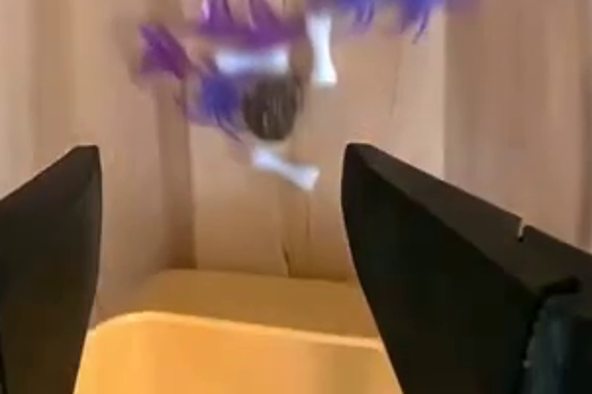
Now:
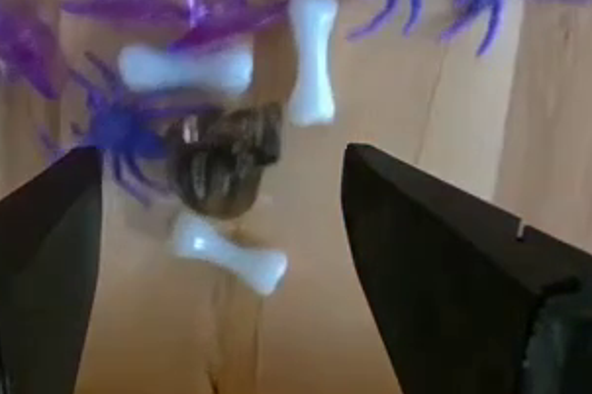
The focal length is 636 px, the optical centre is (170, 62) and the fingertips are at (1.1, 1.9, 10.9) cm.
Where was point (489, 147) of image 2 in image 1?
[436, 97]
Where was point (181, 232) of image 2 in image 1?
[255, 156]
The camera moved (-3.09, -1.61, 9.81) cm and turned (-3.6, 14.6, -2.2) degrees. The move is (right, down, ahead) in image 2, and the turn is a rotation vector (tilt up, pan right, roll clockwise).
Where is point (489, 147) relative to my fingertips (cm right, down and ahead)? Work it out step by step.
In image 1: (436, 97)
Lens distortion: small
Corrected for the turn = (436, 97) rotated by (3.6, -14.6, 2.2) degrees = (260, 62)
Disparity in x = 260 − 489 = -229 px
Pixels from centre = 260 − 170 = 90 px
Depth = (focal length × move right − pixels from centre × move ahead) ÷ disparity = (636 × (-3.09) − 90 × 9.81) ÷ (-229) = (-1965.24 − 882.9) ÷ (-229) = -2848.14 ÷ (-229) = 12.4 cm
Right of the camera = (x − centre x) × depth ÷ focal length = (489 − 170) × 12.4 ÷ 636 = 6.2 cm
Down from the camera = (y − centre y) × depth ÷ focal length = (147 − 62) × 12.4 ÷ 636 = 1.7 cm
From the fingertips = (right, down, depth) − fingertips = (6.2, 1.7, 12.4) − (1.1, 1.9, 10.9) = (5.1, -0.2, 1.5) cm
If I closed now, would that point be between the fingertips? no
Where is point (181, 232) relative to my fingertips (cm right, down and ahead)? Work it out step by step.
In image 1: (255, 156)
Lens distortion: small
Corrected for the turn = (255, 156) rotated by (3.6, -14.6, 2.2) degrees = (89, 115)
Disparity in y = 115 − 232 = -117 px
Pixels from centre = 115 − 62 = 53 px
Depth = (focal length × move down − pixels from centre × move ahead) ÷ disparity = (636 × (-1.61) − 53 × 9.81) ÷ (-117) = (-1023.96 − 519.93) ÷ (-117) = -1543.89 ÷ (-117) = 13.2 cm
Right of the camera = (x − centre x) × depth ÷ focal length = (181 − 170) × 13.2 ÷ 636 = 0.2 cm
Down from the camera = (y − centre y) × depth ÷ focal length = (232 − 62) × 13.2 ÷ 636 = 3.5 cm
From the fingertips = (right, down, depth) − fingertips = (0.2, 3.5, 13.2) − (1.1, 1.9, 10.9) = (-0.9, 1.6, 2.3) cm
If I closed now, would that point be between the fingertips? no
